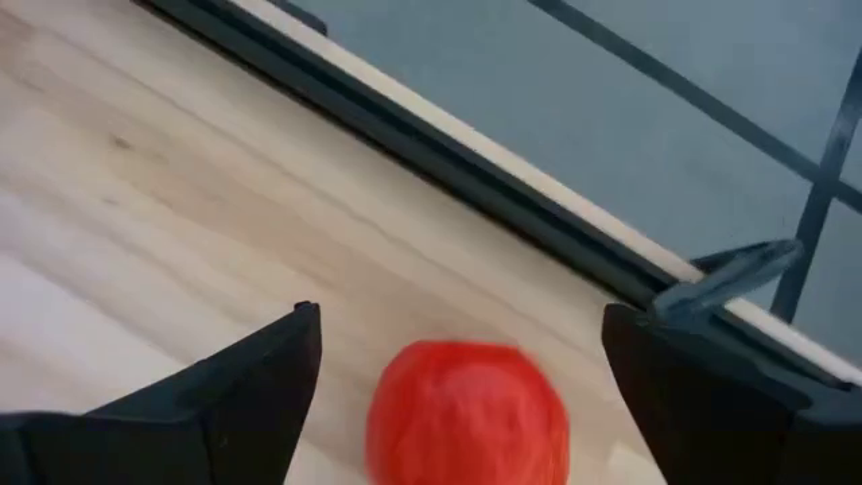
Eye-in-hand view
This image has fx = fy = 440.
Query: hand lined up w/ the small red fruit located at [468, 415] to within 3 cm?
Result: No.
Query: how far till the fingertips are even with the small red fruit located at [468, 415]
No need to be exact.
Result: Around 2 cm.
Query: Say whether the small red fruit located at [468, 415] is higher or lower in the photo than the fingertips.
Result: Lower.
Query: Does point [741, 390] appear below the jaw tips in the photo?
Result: Yes.
